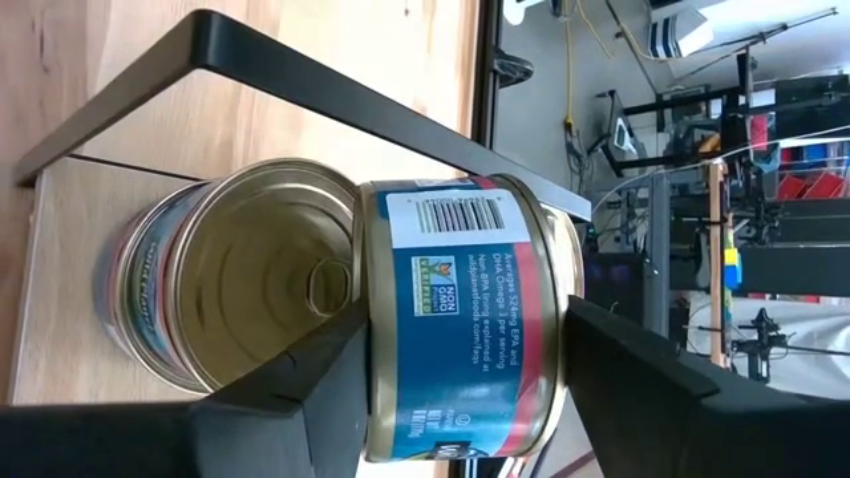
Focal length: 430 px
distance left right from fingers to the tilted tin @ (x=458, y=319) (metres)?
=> left by 0.005m
